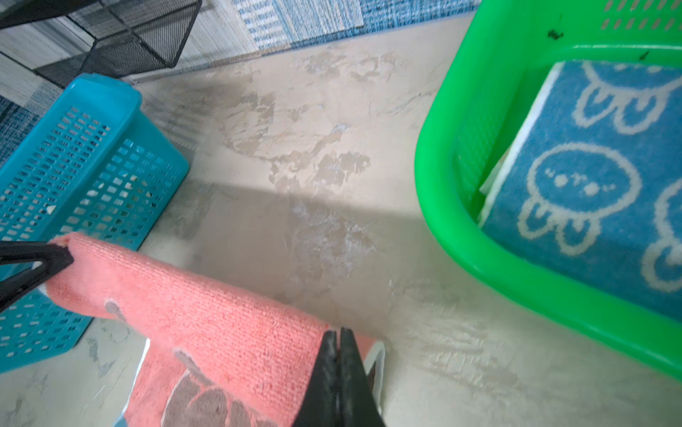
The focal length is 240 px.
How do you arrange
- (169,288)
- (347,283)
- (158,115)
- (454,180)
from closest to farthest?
(454,180) → (169,288) → (347,283) → (158,115)

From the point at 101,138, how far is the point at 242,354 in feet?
1.649

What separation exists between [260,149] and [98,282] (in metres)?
0.206

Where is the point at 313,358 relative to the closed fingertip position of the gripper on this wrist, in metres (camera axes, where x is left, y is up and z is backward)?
(0.010, -0.015, -0.019)

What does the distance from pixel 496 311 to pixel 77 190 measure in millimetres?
394

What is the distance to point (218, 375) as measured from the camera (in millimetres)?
130

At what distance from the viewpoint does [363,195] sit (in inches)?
9.51

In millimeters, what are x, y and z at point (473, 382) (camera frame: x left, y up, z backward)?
(-92, -109, -162)

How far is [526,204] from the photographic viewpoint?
0.158 meters

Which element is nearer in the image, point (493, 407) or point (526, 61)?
point (493, 407)

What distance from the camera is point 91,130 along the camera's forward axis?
1.336ft

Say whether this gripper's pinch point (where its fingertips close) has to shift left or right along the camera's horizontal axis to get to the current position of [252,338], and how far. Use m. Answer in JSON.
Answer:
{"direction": "left", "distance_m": 0.042}

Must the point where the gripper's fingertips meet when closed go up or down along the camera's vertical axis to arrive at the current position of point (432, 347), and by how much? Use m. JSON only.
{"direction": "down", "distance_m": 0.044}

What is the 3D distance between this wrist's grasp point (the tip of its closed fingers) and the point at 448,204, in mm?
78

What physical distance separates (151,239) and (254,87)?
0.847 ft

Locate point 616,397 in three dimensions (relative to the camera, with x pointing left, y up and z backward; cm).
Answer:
(-16.0, -10.0, -13.8)

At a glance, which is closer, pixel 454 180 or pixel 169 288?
pixel 454 180

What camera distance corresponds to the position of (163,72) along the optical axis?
522mm

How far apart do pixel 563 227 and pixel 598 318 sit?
8.5 cm

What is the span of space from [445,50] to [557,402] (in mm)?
303

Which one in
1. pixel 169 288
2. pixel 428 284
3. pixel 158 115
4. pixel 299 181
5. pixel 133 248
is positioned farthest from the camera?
pixel 158 115

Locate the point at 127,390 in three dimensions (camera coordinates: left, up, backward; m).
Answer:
(0.229, -0.184, -0.262)

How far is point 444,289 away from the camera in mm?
187

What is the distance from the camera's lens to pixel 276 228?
0.266 meters

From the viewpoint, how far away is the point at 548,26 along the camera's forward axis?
19.9cm

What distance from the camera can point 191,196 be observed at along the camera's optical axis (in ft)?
1.111

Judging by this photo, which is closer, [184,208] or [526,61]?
[526,61]
